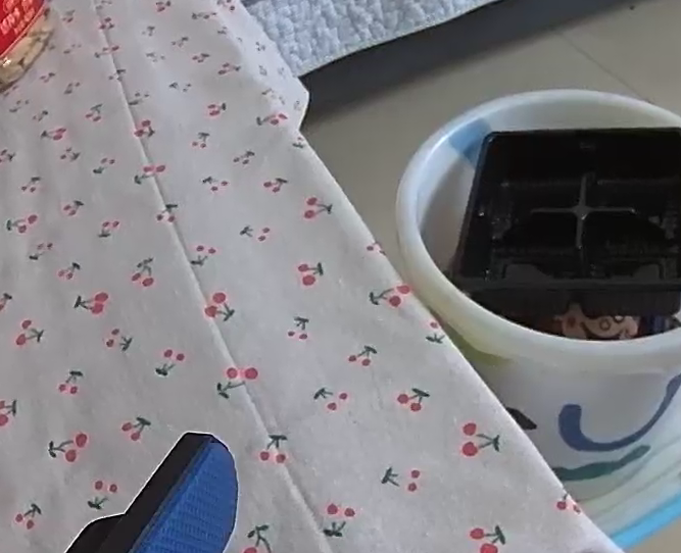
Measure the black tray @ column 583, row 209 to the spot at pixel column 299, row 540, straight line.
210 mm
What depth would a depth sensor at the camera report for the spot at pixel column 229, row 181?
389 mm
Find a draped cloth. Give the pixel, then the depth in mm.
column 41, row 303, 345 mm
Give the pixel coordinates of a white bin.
column 583, row 353
